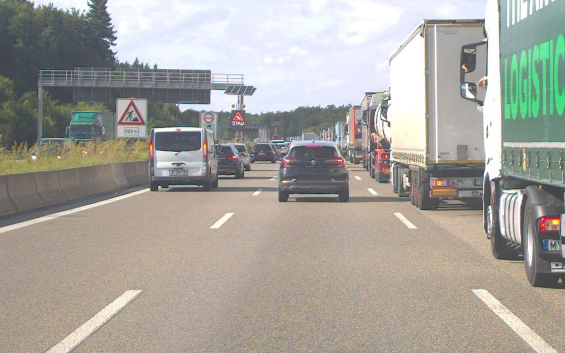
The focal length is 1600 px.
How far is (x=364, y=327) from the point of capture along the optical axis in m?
13.2

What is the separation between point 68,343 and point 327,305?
3437 millimetres

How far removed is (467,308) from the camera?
14811 millimetres

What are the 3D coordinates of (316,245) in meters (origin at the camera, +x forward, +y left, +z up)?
(23.57, -0.50, -1.01)

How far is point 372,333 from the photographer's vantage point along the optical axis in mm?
12991

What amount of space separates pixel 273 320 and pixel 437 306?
6.54ft

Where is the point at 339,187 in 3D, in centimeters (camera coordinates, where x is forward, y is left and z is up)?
(3952, -139, -27)

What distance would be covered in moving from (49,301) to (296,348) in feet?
14.0

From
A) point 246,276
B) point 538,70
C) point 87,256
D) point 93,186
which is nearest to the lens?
point 538,70

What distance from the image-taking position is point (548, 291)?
1647 cm

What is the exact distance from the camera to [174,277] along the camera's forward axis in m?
18.2

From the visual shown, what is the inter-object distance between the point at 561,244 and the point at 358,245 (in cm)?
768

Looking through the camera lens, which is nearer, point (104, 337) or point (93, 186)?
point (104, 337)

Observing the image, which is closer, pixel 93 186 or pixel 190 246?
pixel 190 246

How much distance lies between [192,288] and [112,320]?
10.3 ft

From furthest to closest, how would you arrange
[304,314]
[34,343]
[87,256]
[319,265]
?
[87,256] > [319,265] > [304,314] > [34,343]

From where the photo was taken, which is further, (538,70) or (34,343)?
(538,70)

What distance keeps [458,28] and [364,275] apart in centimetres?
1478

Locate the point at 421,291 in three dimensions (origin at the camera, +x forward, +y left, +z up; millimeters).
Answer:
(16403, -1420, -1176)

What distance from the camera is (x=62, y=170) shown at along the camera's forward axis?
133ft

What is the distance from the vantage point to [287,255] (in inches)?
847

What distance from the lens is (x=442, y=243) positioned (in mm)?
23930

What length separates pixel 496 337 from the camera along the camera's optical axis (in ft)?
41.6
